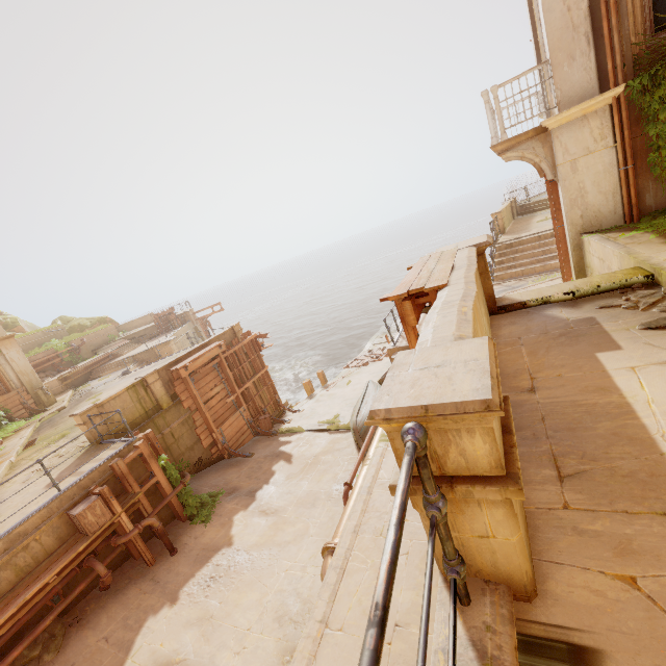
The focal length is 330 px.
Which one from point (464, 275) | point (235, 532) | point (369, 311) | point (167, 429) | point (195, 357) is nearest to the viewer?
point (464, 275)

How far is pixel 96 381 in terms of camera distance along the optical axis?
23578 millimetres

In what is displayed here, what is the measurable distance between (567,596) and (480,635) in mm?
488

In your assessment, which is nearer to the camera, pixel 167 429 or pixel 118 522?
pixel 118 522

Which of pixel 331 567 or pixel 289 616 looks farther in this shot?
pixel 289 616

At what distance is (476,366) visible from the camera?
1.51 meters

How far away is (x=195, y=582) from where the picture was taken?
8.21 metres

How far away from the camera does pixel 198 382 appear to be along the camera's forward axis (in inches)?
555

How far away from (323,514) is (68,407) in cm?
1649

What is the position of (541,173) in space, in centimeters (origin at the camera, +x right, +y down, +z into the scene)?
(605, -463, 966)

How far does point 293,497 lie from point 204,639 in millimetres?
4153

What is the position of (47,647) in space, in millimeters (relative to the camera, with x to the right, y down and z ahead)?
(-5951, 6558, 6938)

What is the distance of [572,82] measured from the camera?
6.49m

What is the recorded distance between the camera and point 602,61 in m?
6.18

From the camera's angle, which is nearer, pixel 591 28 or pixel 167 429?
pixel 591 28

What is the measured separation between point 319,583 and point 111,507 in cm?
544

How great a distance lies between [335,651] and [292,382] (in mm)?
26047

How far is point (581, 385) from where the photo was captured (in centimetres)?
294

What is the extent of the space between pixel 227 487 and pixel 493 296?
11.1 meters

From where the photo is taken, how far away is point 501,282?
45.2 feet

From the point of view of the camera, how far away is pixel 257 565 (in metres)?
8.38

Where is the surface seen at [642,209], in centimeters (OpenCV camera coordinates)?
(608, -242, 654)

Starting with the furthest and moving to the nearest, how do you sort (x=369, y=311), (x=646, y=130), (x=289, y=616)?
(x=369, y=311) → (x=289, y=616) → (x=646, y=130)
